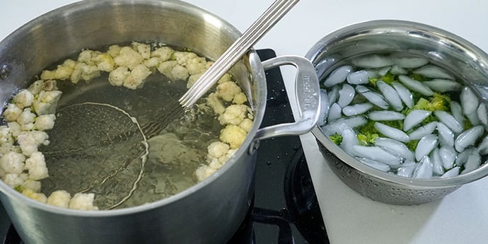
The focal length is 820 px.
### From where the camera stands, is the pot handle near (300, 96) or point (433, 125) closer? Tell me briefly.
The pot handle near (300, 96), it seems.

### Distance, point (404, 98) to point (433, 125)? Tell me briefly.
Around 50 mm, point to point.

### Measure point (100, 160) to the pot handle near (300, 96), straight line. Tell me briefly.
Roughly 218 mm in a straight line.

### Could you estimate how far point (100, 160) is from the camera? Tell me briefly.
841 mm.

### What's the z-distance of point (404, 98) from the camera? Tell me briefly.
Approximately 954 mm.

